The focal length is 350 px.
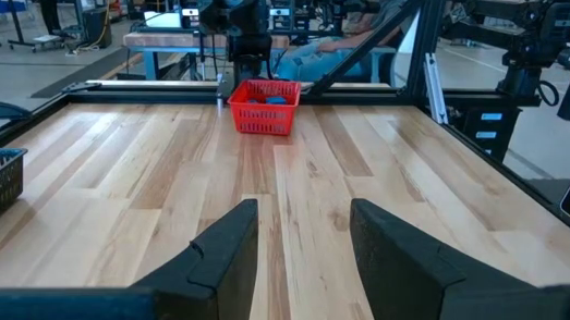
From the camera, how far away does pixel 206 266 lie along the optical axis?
65 millimetres

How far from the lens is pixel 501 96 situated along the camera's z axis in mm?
785

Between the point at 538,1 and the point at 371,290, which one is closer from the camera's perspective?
the point at 371,290

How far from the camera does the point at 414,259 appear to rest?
6.8cm

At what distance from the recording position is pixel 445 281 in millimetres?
60

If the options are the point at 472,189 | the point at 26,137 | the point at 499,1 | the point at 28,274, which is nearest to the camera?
the point at 28,274

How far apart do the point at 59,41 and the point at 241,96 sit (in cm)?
565.8

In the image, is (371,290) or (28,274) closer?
(371,290)

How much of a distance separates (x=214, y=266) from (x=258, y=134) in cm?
53.9

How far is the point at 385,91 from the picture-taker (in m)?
0.799

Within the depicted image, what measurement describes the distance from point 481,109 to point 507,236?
0.487 m

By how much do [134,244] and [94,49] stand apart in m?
5.790

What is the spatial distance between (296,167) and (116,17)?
558.8 centimetres

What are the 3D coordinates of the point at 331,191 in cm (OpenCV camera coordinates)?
(5.9, 3.9, 44.7)

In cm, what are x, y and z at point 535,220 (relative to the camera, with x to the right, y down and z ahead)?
(28.4, 6.8, 40.4)

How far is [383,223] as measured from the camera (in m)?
0.087

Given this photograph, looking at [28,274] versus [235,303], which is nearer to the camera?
[235,303]

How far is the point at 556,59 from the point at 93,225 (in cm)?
88.1

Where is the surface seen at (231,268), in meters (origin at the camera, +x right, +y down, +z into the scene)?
(-0.010, 0.021, 0.068)

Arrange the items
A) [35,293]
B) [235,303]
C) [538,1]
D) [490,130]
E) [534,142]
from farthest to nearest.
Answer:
[534,142]
[490,130]
[538,1]
[235,303]
[35,293]

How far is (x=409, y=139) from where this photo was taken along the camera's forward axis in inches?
23.66

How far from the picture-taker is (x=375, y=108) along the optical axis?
748 millimetres

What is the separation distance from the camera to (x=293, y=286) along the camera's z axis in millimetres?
304
